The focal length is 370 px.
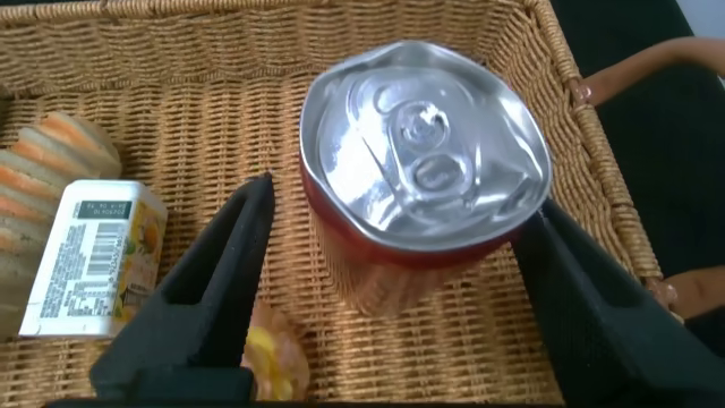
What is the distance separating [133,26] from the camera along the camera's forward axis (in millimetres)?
234

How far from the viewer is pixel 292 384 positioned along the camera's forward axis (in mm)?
171

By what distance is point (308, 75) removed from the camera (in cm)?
28.0

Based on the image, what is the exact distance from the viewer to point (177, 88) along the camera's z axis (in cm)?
27.6

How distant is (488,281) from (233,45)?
9.18 inches

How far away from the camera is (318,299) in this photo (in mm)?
222

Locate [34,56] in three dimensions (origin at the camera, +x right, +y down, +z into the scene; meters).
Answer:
(-0.219, -0.102, 0.245)

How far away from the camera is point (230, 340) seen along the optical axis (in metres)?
0.090

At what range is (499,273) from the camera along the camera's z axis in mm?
230

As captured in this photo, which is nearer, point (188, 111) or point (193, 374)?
point (193, 374)

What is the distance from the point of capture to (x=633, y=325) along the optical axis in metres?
0.074

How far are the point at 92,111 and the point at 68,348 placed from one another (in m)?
0.166

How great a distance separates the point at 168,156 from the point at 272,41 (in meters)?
0.109

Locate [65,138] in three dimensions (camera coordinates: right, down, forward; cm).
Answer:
(-17.5, -4.1, 21.6)

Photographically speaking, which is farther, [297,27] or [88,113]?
[88,113]

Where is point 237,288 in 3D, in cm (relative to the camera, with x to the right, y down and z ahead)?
(-3.1, 2.0, 9.3)

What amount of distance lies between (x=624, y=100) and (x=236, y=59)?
29.9cm

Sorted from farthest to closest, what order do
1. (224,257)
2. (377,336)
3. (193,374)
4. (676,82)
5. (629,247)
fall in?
(676,82)
(377,336)
(629,247)
(224,257)
(193,374)

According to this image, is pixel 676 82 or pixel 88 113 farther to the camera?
pixel 676 82

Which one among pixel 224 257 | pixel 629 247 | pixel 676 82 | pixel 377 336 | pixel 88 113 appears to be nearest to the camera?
pixel 224 257

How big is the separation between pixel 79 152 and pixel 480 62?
0.279 m

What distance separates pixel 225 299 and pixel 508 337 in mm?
184

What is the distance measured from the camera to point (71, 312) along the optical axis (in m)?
0.174
